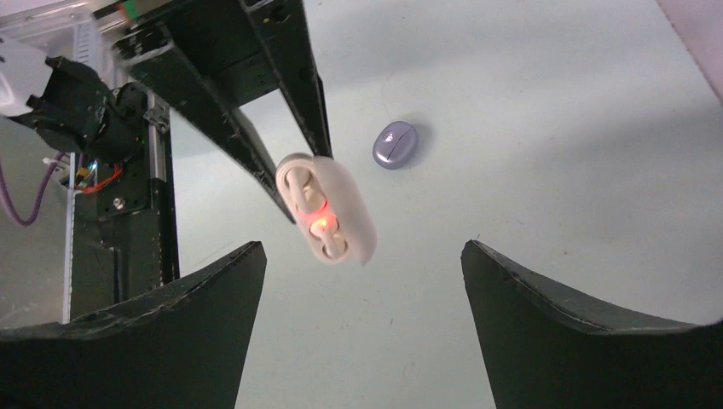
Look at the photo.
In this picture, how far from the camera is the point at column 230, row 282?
roughly 11.1 cm
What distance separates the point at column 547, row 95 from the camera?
roughly 47.7 cm
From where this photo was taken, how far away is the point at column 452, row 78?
roughly 49.7 cm
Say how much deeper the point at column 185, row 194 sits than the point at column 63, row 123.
roughly 10.0 cm
